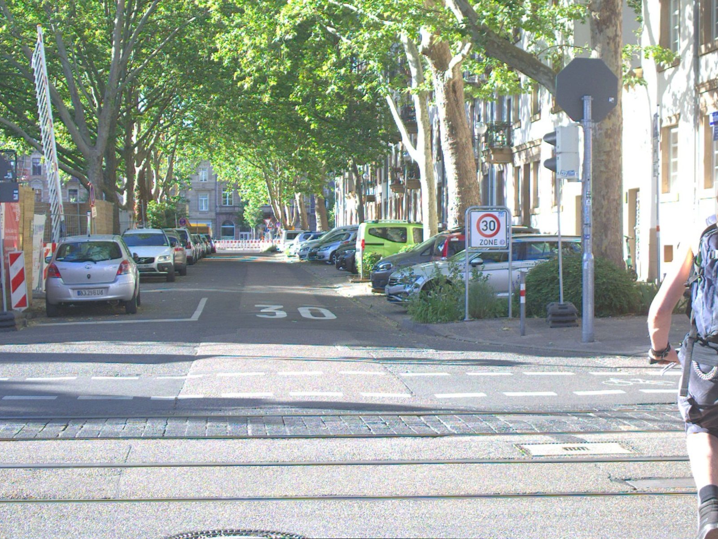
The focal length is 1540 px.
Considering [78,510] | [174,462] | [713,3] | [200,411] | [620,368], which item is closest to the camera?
[78,510]

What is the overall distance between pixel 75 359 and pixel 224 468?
904 centimetres

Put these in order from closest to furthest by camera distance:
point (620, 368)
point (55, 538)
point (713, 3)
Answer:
point (55, 538) → point (620, 368) → point (713, 3)

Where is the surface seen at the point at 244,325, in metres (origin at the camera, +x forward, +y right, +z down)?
(24.70, -1.84, 0.90)

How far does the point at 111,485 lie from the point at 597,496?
9.80 ft

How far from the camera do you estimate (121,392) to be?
50.8ft

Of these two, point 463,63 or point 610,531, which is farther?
point 463,63

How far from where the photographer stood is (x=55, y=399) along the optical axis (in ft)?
48.4

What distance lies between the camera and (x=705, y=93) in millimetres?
35007

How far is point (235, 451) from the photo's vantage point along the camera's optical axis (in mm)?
11094

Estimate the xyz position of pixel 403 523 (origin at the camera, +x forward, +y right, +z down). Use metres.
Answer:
(8.19, 0.24, 1.34)

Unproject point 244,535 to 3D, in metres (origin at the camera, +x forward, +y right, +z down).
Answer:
(7.82, -0.58, 1.34)

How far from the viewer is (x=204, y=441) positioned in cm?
1182

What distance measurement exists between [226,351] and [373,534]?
1213 centimetres

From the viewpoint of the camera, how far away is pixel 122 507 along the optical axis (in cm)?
883

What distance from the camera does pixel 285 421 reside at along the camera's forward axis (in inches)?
516

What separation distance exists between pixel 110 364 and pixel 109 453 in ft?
25.2

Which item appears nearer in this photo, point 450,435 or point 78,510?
point 78,510

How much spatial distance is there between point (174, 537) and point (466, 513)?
170cm

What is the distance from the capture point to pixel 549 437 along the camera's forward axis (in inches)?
481

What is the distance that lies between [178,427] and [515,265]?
17.2m

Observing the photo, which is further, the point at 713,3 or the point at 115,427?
the point at 713,3

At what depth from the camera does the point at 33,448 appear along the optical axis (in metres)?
11.5
